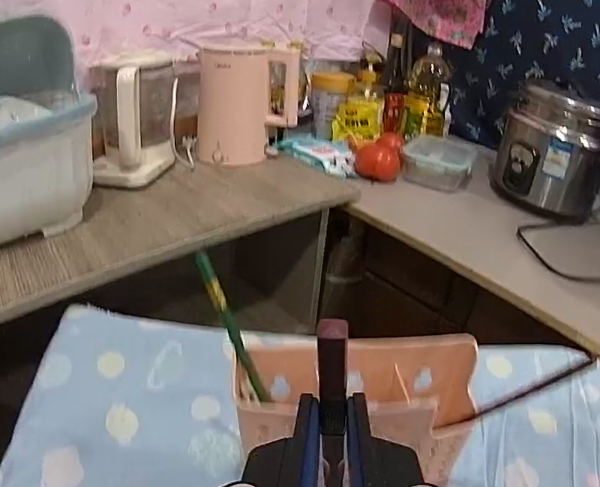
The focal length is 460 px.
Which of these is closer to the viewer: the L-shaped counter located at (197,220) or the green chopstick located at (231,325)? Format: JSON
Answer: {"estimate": "green chopstick"}
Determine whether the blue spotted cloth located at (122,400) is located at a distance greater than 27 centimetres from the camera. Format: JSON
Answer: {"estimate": true}
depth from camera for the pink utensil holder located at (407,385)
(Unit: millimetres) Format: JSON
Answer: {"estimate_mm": 362}
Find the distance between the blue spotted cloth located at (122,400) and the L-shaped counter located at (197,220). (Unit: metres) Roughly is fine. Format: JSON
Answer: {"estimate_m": 0.31}
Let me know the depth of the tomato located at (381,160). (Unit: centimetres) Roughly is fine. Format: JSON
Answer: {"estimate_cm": 91}
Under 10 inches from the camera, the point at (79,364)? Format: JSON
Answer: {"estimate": false}
